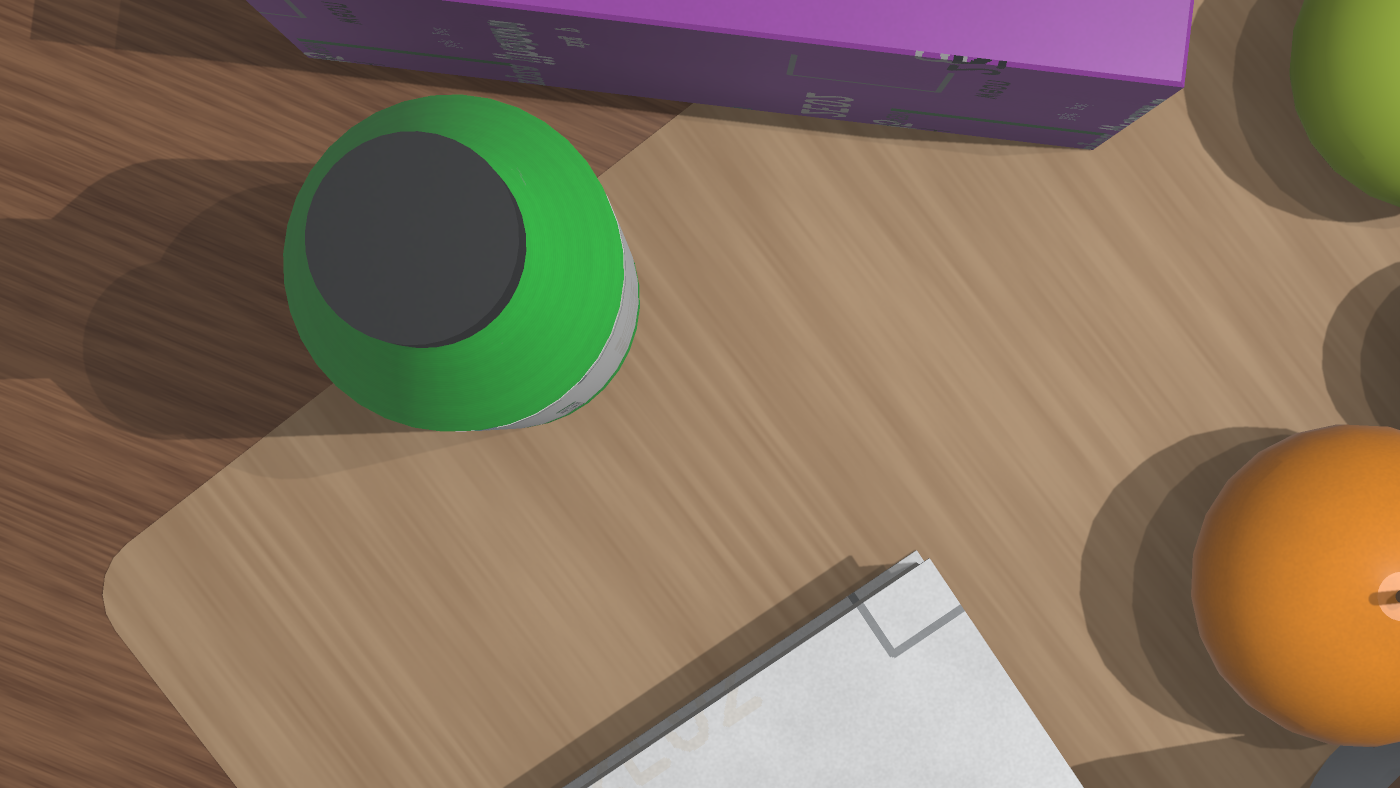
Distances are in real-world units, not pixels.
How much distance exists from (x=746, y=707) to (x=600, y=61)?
131 millimetres

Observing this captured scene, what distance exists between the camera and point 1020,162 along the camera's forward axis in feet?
1.539

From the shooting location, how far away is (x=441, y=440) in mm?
468

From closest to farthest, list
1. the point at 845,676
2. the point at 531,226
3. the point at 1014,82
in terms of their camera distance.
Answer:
the point at 531,226
the point at 1014,82
the point at 845,676

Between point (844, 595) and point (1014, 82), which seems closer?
point (1014, 82)

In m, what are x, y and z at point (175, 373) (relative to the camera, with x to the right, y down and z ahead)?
(-0.112, -0.004, 0.469)

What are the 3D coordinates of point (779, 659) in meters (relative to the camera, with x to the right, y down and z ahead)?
(0.016, 0.053, 0.441)

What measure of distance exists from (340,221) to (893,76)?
5.27 inches

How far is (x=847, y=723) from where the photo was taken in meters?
0.441

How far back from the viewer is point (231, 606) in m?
0.468

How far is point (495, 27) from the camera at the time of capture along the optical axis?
1.318ft

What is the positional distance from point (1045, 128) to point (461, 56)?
11.9cm

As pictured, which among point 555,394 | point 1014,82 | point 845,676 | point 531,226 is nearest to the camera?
point 531,226

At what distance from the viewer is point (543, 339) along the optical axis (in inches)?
13.43

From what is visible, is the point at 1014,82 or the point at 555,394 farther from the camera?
the point at 1014,82

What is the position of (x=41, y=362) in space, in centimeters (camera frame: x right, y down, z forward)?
(-14.1, -0.7, 46.9)

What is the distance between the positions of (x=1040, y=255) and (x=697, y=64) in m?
0.096

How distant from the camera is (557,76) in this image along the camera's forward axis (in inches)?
17.85

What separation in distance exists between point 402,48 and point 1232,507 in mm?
188

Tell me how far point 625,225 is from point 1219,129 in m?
0.129

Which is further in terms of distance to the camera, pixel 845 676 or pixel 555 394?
pixel 845 676

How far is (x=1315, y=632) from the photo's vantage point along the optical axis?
16.24 inches

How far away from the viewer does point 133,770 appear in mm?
468
